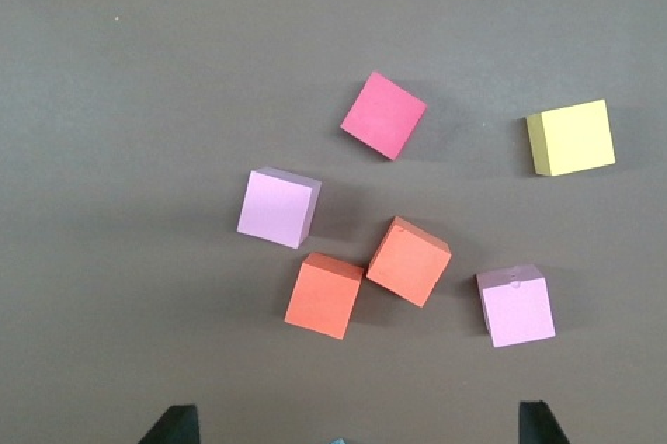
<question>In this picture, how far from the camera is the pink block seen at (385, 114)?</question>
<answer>That's 49.7 centimetres.</answer>
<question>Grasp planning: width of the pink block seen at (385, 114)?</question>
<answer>Looks like 5.8 centimetres.</answer>
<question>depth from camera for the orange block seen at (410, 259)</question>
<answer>51.2 centimetres from the camera.</answer>
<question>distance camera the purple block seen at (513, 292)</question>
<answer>Roughly 51.5 centimetres.</answer>
